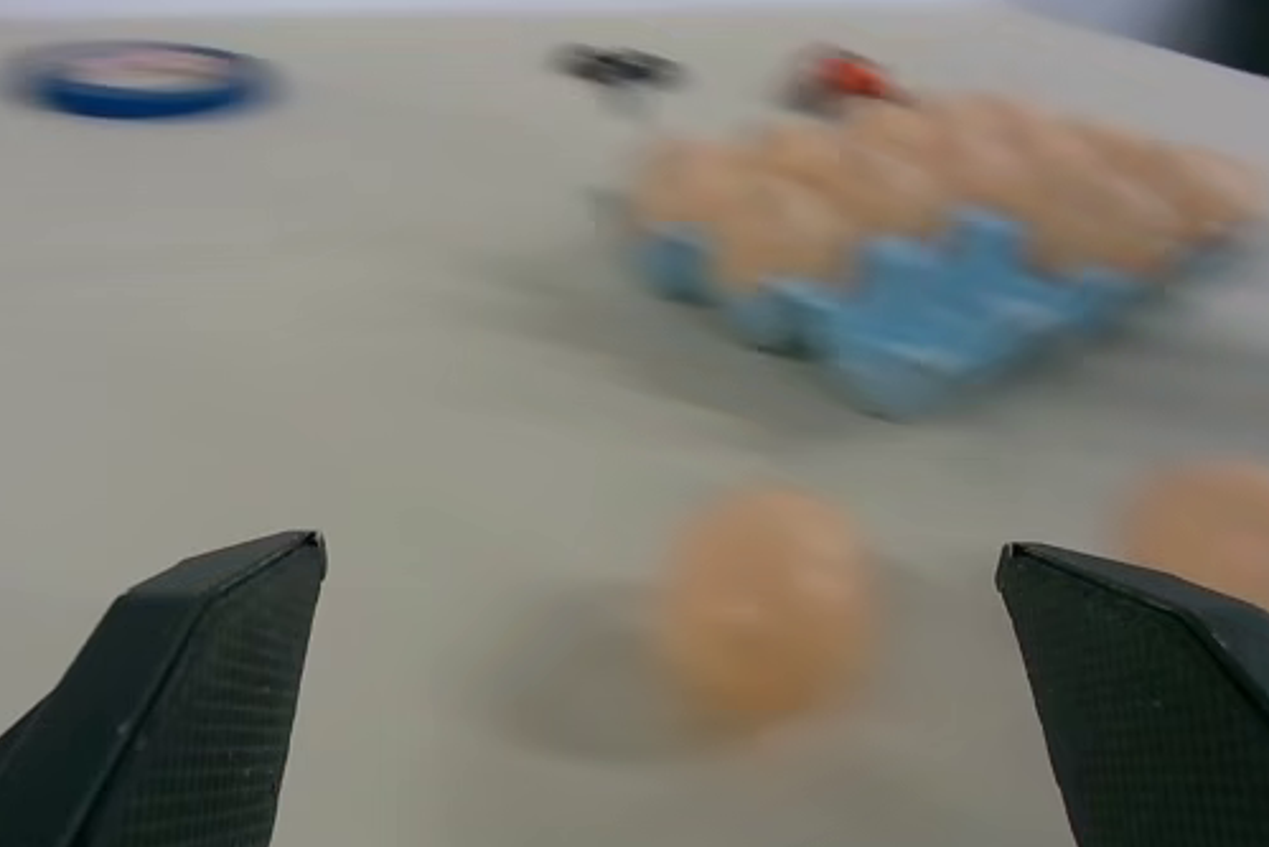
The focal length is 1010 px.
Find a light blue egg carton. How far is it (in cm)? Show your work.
Location: (932, 321)
Opposite edges: (893, 241), (902, 419)
Size in pixels = √((902 - 893)² + (419 - 241)²) = 178 px
Actual size ≈ 5.0 cm
Depth = focal length × actual size / size in pixels = 1010 × 5.0 / 178 = 28.4 cm
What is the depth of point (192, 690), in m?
0.070
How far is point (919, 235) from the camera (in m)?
0.297
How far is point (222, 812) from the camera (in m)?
0.075
